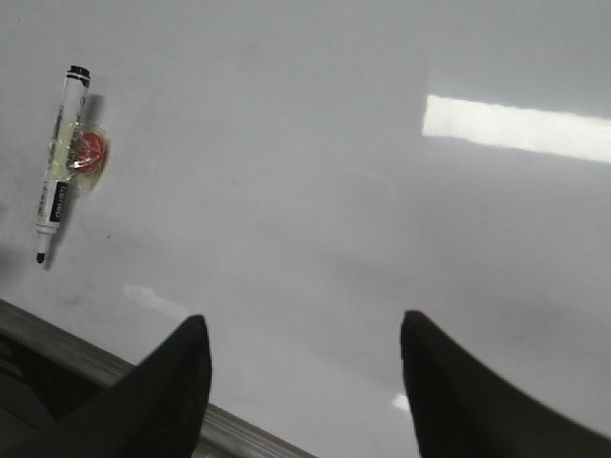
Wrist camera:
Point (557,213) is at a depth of 25.6cm.
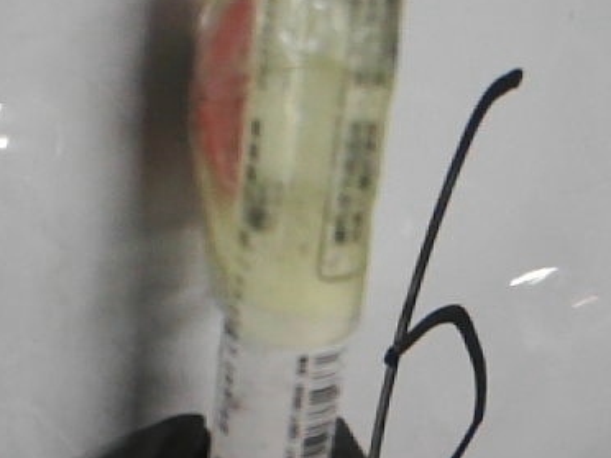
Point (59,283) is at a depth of 11.8cm.
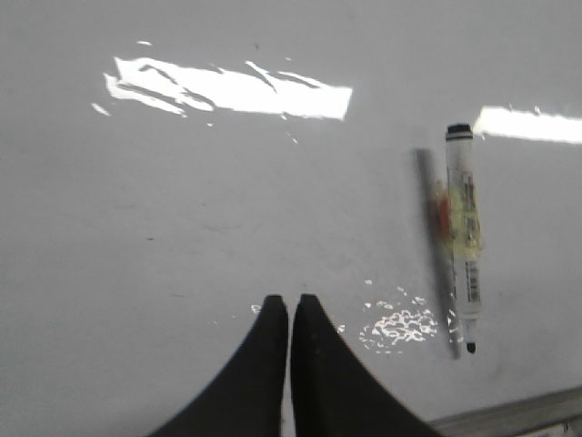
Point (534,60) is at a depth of 34.0cm.
